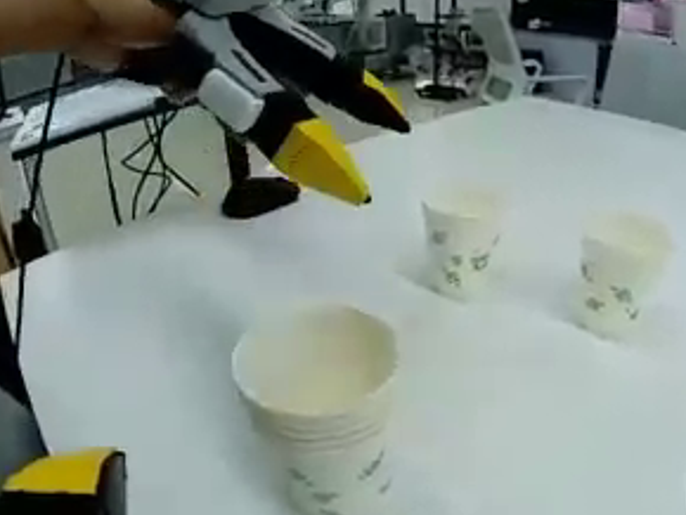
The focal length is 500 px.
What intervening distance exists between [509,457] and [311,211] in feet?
1.34

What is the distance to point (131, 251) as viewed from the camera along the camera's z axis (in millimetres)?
546

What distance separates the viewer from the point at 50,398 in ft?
1.10

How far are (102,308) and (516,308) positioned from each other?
38.4 centimetres

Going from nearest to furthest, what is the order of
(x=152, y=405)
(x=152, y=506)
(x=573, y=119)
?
(x=152, y=506), (x=152, y=405), (x=573, y=119)

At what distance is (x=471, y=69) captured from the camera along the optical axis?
4.98 m

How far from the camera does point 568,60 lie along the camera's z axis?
3.62m

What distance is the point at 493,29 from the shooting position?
6.476ft

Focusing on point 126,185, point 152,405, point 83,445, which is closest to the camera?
point 83,445

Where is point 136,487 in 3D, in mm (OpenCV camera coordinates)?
(-131, 143, 267)

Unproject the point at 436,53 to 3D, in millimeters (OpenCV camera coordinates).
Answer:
(950, -2147, 4838)

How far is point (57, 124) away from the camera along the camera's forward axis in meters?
0.54

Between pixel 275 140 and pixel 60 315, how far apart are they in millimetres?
338

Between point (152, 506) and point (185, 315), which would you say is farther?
point (185, 315)

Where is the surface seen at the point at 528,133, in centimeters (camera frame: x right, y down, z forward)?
(35.5, -23.8, 88.8)

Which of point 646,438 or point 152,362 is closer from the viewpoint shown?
point 646,438

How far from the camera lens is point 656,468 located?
0.24 meters

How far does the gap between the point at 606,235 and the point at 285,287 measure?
0.28m

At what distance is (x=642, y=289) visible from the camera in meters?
0.33

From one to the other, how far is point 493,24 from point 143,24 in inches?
82.22

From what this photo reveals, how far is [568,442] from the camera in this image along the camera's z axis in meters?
0.27

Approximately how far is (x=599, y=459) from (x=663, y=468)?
0.04 meters

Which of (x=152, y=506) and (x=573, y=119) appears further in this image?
(x=573, y=119)
